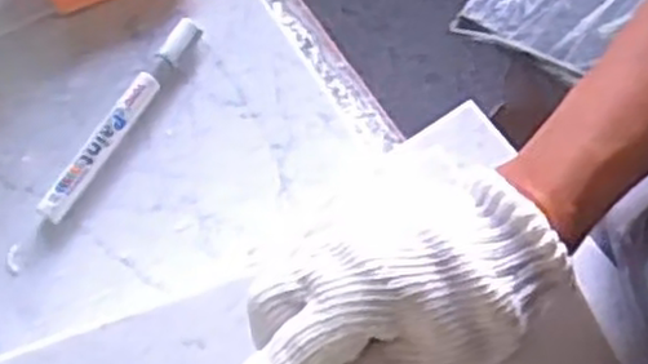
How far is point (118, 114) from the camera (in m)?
0.513
